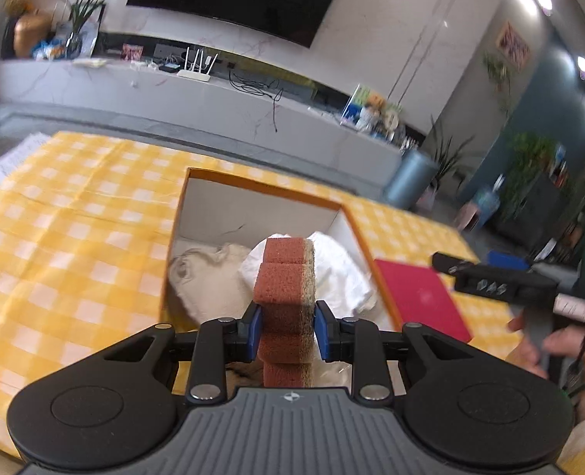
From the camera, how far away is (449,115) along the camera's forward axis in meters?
1.816

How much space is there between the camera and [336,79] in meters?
1.604

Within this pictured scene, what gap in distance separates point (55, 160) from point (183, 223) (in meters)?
0.301

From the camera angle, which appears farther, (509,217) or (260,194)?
(509,217)

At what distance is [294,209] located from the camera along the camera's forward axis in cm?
35.8

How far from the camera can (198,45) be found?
4.386 feet

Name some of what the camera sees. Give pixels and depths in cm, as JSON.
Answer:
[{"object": "yellow checked counter", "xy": [77, 228], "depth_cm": 29.3}, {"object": "open box", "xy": [351, 221], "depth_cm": 35.0}]

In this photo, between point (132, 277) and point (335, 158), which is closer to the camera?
point (132, 277)

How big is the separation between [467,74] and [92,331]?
239.0 cm

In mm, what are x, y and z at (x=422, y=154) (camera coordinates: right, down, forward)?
(818, -526, 1639)

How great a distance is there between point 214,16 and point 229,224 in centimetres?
148.3

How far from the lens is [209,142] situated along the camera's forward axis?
1445mm

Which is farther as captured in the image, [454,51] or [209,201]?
[454,51]

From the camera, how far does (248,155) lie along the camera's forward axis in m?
1.497

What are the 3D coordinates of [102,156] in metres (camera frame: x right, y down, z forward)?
(-0.339, -0.146, 0.419)

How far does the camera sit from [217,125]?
4.903 feet

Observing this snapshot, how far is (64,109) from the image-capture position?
1172mm

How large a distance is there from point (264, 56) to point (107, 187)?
1474mm
